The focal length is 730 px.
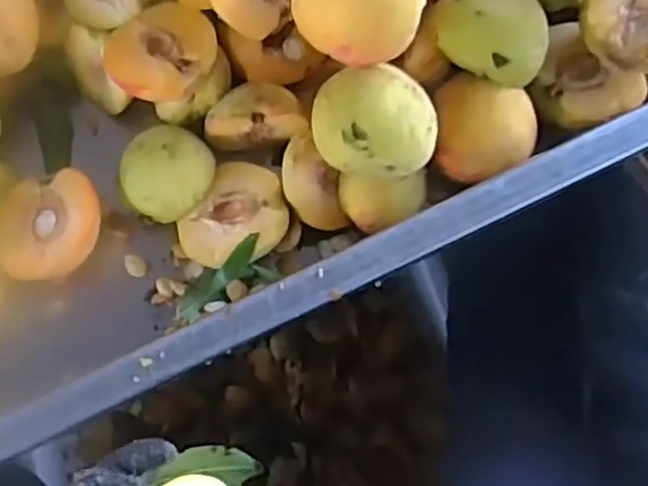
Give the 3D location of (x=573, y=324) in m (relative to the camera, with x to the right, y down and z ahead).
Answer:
(0.142, 0.046, 0.453)

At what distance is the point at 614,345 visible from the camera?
0.448 metres

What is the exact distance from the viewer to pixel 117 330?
17.29 inches

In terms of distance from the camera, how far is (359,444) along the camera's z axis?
0.641 meters

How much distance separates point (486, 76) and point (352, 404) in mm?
333

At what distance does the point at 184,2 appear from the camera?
406mm

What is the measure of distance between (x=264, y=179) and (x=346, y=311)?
0.278 metres

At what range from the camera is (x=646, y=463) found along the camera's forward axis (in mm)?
439

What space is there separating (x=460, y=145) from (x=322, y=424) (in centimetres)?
32.7

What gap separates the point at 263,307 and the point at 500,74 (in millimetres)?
184

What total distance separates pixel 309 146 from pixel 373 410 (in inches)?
11.95

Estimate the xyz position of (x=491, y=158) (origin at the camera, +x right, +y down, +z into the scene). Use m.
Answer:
(0.092, -0.049, 0.427)

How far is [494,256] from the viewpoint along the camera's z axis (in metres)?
0.512

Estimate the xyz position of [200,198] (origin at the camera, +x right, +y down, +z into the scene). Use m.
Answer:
(-0.075, -0.027, 0.422)

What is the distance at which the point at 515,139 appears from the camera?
42.2 cm

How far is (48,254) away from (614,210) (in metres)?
0.338

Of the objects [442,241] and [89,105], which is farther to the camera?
[89,105]

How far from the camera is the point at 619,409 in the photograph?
440 millimetres

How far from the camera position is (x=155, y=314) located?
1.426 feet
